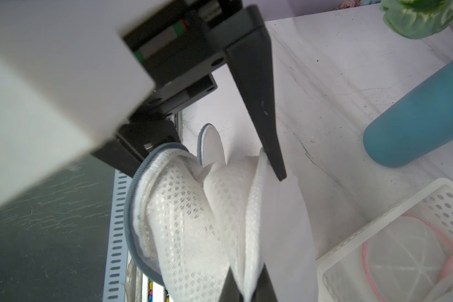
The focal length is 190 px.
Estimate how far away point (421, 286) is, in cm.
30.0
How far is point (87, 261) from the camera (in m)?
0.361
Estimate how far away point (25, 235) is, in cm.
38.2
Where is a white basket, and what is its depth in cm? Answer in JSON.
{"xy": [441, 205], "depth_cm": 31.6}
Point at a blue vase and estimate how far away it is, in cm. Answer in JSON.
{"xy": [452, 103], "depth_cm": 22.7}
